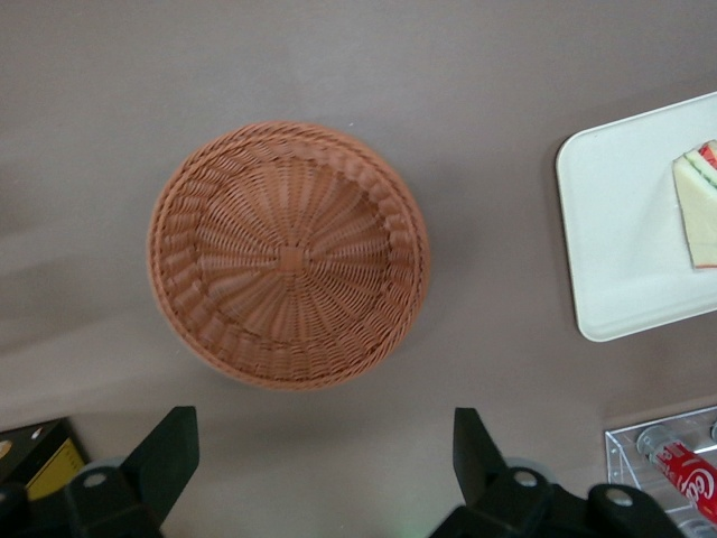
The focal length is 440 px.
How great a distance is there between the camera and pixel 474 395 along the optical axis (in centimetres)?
58.1

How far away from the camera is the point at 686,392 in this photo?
0.598 metres

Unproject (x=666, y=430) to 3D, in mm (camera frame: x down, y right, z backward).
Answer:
(215, 420, -596)

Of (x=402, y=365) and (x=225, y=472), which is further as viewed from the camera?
(x=225, y=472)

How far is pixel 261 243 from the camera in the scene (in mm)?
487

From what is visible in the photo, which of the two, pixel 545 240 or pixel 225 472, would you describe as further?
pixel 225 472

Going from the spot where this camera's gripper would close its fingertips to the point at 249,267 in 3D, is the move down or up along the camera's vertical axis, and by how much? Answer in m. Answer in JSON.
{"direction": "up", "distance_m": 0.061}

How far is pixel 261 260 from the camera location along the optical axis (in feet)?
1.620

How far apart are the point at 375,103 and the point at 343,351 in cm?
28.0

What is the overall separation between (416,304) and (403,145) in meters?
0.174

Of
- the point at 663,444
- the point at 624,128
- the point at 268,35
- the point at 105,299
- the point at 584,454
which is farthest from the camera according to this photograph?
the point at 584,454

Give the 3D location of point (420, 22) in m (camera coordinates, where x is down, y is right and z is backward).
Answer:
(-0.256, 0.060, -0.438)

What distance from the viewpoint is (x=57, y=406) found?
554 mm

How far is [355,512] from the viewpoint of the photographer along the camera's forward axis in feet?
2.082

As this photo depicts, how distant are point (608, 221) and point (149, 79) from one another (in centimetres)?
53.3

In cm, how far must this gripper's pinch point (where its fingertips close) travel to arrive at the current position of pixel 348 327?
35.7

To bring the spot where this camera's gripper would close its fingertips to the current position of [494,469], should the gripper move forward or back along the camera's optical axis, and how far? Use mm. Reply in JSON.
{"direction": "back", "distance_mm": 51}

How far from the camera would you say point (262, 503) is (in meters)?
0.621

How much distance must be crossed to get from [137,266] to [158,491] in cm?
43.9

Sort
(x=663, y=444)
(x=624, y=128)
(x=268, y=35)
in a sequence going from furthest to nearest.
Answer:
(x=663, y=444) → (x=624, y=128) → (x=268, y=35)

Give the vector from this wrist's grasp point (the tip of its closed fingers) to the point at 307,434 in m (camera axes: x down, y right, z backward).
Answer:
(0.163, -0.061, -0.424)

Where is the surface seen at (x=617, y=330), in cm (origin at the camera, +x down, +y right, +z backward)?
(7.1, 33.0, -55.6)

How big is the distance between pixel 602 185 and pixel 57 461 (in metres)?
0.729

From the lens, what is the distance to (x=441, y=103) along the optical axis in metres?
0.463

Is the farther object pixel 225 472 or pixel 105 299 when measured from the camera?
pixel 225 472

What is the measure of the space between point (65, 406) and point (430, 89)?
59.1cm

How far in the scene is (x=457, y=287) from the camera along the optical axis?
53.1 cm
